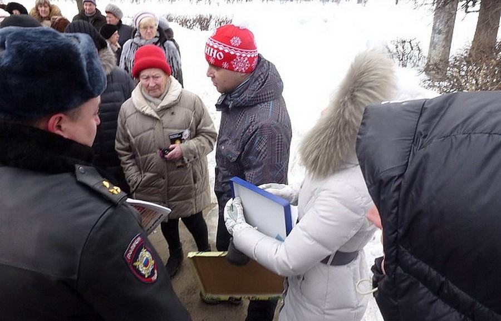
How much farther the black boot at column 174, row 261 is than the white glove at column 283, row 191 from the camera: 0.92 meters.
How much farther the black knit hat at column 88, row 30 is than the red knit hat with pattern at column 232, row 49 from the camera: 0.50 meters.
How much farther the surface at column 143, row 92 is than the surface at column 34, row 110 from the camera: 1.26 meters.
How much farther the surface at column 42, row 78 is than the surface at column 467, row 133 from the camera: 0.25 meters.
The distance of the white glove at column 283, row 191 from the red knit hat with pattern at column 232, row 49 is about 0.67 meters.
